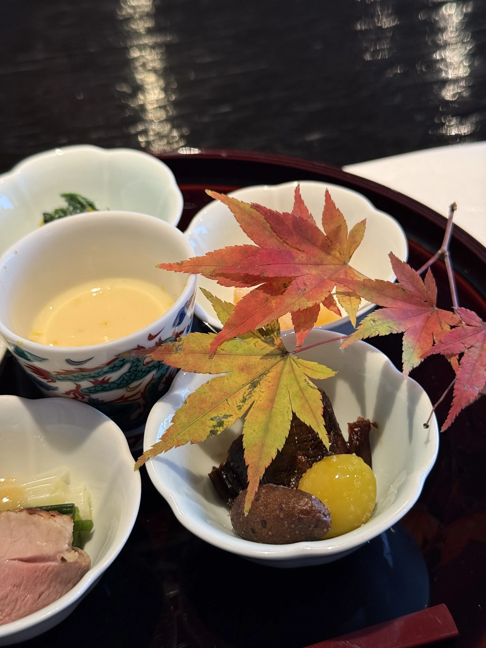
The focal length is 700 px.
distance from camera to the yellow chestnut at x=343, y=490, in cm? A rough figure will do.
19 centimeters, roughly.
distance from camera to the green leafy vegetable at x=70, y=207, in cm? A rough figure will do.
31 centimeters, roughly.
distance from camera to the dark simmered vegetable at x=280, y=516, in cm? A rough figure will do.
18 centimeters, roughly.
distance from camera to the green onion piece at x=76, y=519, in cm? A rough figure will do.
20 centimeters, roughly.
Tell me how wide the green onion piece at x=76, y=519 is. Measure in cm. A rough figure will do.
I'd say 1 centimeter.
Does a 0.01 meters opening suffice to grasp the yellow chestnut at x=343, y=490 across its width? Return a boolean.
false
